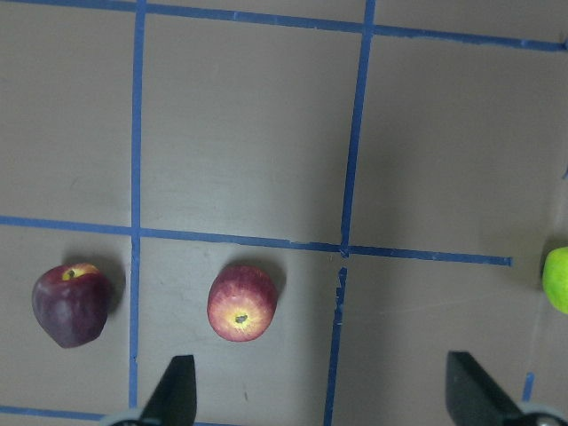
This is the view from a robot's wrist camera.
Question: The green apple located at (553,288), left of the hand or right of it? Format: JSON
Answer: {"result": "right"}

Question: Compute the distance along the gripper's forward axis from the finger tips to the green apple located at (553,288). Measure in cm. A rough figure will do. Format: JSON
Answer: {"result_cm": 27}

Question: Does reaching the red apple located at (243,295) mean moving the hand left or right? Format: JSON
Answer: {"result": "left"}

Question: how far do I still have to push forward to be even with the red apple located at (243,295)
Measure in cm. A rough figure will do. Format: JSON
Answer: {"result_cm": 25}

